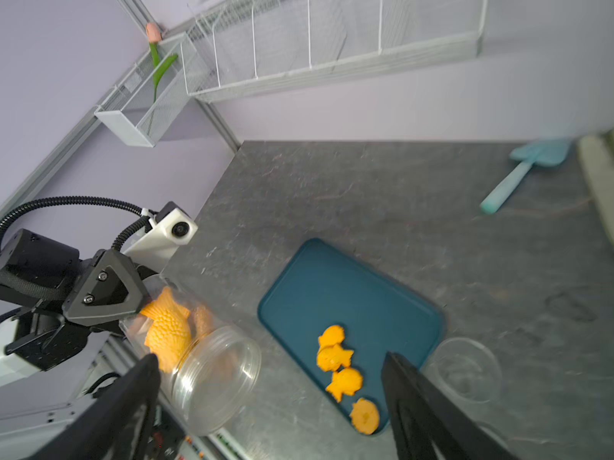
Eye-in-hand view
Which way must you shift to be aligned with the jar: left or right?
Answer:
Left.
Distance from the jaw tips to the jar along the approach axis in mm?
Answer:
59 mm.
